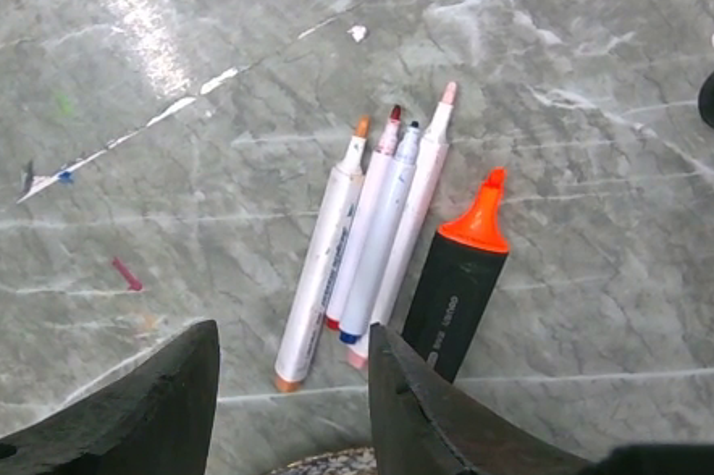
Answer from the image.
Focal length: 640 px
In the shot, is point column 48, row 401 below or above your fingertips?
below
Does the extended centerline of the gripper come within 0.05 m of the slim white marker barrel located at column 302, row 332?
no
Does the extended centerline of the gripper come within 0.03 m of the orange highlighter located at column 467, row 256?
no
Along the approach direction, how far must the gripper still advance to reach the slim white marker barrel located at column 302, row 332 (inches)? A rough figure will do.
2 in
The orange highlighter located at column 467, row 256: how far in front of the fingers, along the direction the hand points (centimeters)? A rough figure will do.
7 cm
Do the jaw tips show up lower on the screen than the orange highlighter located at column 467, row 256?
yes
